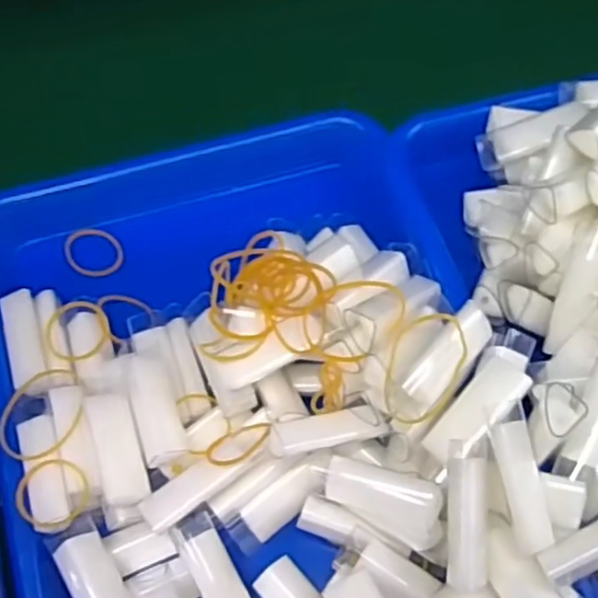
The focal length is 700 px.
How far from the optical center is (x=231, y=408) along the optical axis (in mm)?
346

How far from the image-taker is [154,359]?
35.5 centimetres

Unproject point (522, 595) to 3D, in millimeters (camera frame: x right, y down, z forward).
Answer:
(94, 125, 276)

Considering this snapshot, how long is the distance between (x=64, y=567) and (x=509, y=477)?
0.203m

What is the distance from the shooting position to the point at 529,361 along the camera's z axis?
1.101ft

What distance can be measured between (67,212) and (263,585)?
0.252 m

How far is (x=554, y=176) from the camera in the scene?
37.4cm

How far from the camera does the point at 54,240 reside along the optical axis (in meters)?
0.426

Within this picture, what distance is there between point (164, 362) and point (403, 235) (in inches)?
5.97

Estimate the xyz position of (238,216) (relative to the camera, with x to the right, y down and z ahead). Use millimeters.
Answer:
(-37, -47, 443)

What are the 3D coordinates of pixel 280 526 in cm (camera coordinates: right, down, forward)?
(-1.0, 11.4, 33.6)

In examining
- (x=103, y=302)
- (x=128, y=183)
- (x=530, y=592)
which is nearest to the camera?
(x=530, y=592)

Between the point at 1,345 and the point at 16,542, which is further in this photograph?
the point at 1,345

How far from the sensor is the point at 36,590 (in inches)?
12.03

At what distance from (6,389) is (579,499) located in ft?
0.922

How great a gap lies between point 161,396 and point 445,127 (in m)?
0.220

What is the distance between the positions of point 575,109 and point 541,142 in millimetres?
28

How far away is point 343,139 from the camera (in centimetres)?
43.4

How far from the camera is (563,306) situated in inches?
13.35

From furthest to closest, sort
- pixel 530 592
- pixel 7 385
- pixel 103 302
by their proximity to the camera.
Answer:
pixel 103 302 > pixel 7 385 > pixel 530 592

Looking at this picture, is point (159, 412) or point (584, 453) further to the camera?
point (159, 412)

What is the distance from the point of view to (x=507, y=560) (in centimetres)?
28.5

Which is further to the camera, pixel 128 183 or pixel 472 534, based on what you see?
pixel 128 183
